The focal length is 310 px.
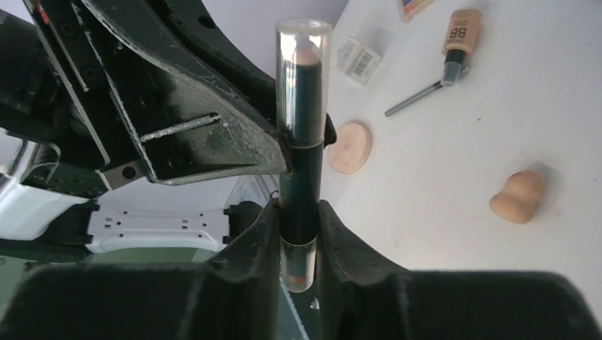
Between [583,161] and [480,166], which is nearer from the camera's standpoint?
[583,161]

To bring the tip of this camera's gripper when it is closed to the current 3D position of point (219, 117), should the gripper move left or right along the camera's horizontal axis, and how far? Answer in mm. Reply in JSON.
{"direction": "left", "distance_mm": 29}

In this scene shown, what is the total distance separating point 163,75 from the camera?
0.125 meters

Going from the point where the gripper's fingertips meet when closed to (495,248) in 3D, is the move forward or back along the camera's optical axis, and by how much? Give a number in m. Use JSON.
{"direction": "forward", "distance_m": 0.176}

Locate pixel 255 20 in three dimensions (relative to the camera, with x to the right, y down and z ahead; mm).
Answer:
(-100, -313, 638)

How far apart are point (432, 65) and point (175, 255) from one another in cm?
60.8

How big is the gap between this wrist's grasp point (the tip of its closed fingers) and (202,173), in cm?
4.8

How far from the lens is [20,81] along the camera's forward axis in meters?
0.169

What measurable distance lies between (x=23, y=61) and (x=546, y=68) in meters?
0.447

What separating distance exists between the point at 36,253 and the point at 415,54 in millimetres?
586

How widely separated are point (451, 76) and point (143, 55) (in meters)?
0.375

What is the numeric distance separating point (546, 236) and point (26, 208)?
51.2cm

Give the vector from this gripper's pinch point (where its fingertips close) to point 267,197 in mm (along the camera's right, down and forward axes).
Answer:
(-79, 45, 548)

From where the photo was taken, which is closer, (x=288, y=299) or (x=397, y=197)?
(x=397, y=197)

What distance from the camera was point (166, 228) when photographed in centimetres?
45.5

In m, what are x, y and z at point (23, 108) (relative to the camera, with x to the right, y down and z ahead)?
(-0.165, -0.037, 0.178)

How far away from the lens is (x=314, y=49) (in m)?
0.086

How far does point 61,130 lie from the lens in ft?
0.704

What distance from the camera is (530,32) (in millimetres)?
345

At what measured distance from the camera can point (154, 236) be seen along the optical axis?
1.463ft

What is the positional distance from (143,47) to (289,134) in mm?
66

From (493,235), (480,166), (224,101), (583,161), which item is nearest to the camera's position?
(224,101)

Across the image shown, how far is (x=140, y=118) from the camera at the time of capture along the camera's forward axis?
134 mm

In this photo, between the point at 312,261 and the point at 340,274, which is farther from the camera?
the point at 312,261

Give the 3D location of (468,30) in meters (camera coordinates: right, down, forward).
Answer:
(0.205, -0.173, 0.376)

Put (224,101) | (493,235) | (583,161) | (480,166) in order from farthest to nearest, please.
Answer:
1. (480,166)
2. (493,235)
3. (583,161)
4. (224,101)

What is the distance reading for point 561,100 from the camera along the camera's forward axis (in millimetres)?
308
